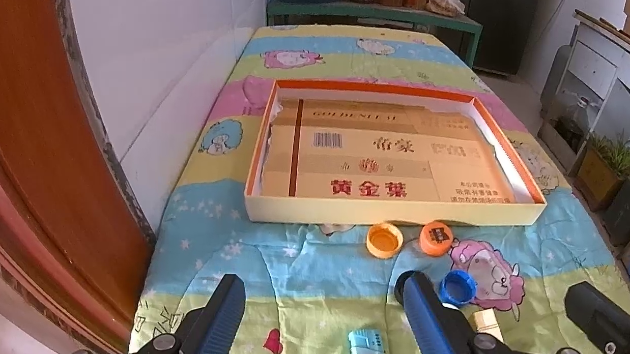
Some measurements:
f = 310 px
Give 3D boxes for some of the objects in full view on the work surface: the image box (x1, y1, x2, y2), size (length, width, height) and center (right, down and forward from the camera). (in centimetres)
1. shallow cardboard box: [244, 80, 546, 226]; [34.1, 24.3, 3.0]; [9.4, -4.2, 35.2] cm

